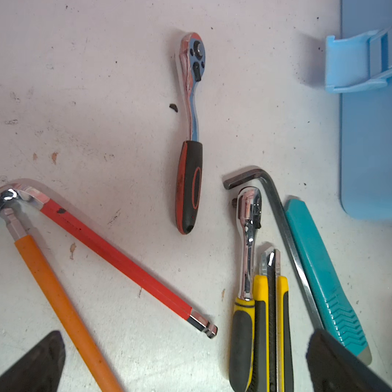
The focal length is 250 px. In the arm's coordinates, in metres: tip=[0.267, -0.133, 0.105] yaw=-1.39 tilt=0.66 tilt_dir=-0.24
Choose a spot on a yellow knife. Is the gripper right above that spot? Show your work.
Yellow knife: pixel (271, 334)
Going straight down, the gripper lands at: (142, 296)
Error right in the image ~ 0.106 m
Error up in the image ~ -0.034 m
Image right, in the arm's axes = (cos(yaw), sin(yaw)) = (cos(-1.39), sin(-1.39)) = (0.180, -0.984)
Image up, in the arm's axes = (-sin(yaw), cos(yaw)) = (0.984, 0.180)
Move = error right * image right + error up * image up = 0.106 * (0.180, -0.984) + (-0.034) * (0.984, 0.180) = (-0.014, -0.110) m
Target = tip + move = (0.267, -0.133) + (-0.014, -0.110) = (0.253, -0.243) m
Length of the move = sqrt((-0.014)**2 + (-0.110)**2) = 0.111 m
Lined up (within 0.02 m)? 0.111 >= 0.02, so no
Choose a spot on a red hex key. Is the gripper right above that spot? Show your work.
Red hex key: pixel (114, 257)
Going straight down, the gripper lands at: (142, 296)
Error right in the image ~ -0.021 m
Error up in the image ~ 0.028 m
Image right, in the arm's axes = (cos(yaw), sin(yaw)) = (cos(-1.39), sin(-1.39)) = (0.180, -0.984)
Image up, in the arm's axes = (-sin(yaw), cos(yaw)) = (0.984, 0.180)
Move = error right * image right + error up * image up = -0.021 * (0.180, -0.984) + 0.028 * (0.984, 0.180) = (0.024, 0.026) m
Target = tip + move = (0.267, -0.133) + (0.024, 0.026) = (0.291, -0.107) m
Length of the move = sqrt(0.024**2 + 0.026**2) = 0.035 m
Lined up (within 0.02 m)? 0.035 >= 0.02, so no
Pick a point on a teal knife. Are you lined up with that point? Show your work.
Teal knife: pixel (321, 268)
Going straight down, the gripper lands at: (142, 296)
Error right in the image ~ 0.158 m
Error up in the image ~ 0.016 m
Image right, in the arm's axes = (cos(yaw), sin(yaw)) = (cos(-1.39), sin(-1.39)) = (0.180, -0.984)
Image up, in the arm's axes = (-sin(yaw), cos(yaw)) = (0.984, 0.180)
Move = error right * image right + error up * image up = 0.158 * (0.180, -0.984) + 0.016 * (0.984, 0.180) = (0.044, -0.153) m
Target = tip + move = (0.267, -0.133) + (0.044, -0.153) = (0.311, -0.286) m
Length of the move = sqrt(0.044**2 + (-0.153)**2) = 0.159 m
Lined up (within 0.02 m)? 0.159 >= 0.02, so no
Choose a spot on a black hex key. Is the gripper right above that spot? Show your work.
Black hex key: pixel (282, 235)
Going straight down, the gripper lands at: (142, 296)
Error right in the image ~ 0.128 m
Error up in the image ~ 0.043 m
Image right, in the arm's axes = (cos(yaw), sin(yaw)) = (cos(-1.39), sin(-1.39)) = (0.180, -0.984)
Image up, in the arm's axes = (-sin(yaw), cos(yaw)) = (0.984, 0.180)
Move = error right * image right + error up * image up = 0.128 * (0.180, -0.984) + 0.043 * (0.984, 0.180) = (0.065, -0.118) m
Target = tip + move = (0.267, -0.133) + (0.065, -0.118) = (0.332, -0.251) m
Length of the move = sqrt(0.065**2 + (-0.118)**2) = 0.135 m
Lined up (within 0.02 m)? 0.135 >= 0.02, so no
